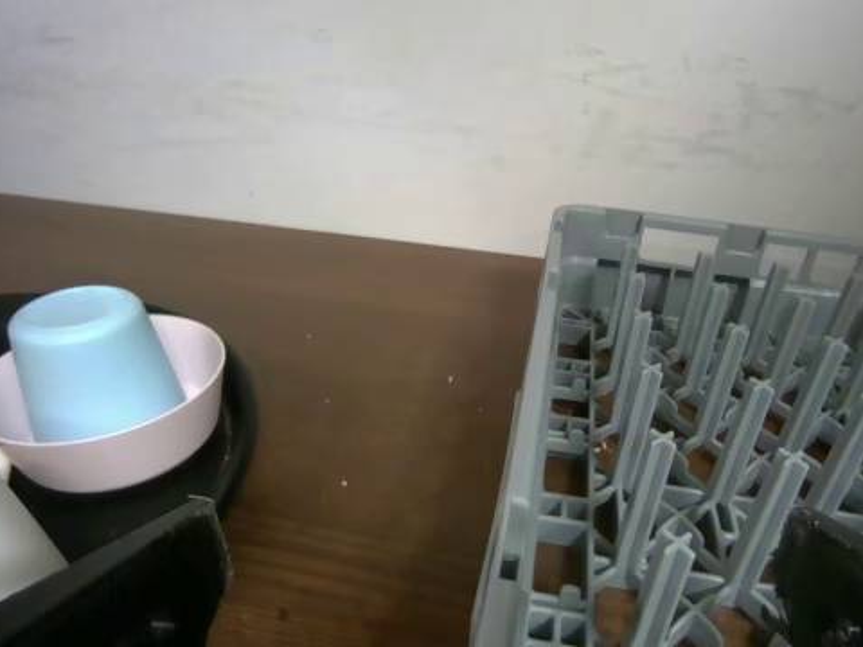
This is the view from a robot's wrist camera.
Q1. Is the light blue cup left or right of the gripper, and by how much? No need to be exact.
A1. left: 20 centimeters

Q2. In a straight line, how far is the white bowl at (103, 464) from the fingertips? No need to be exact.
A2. 27 centimeters

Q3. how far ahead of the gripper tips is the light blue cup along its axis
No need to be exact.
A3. 17 centimeters

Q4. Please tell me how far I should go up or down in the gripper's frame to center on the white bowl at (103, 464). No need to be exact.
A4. down: 11 centimeters

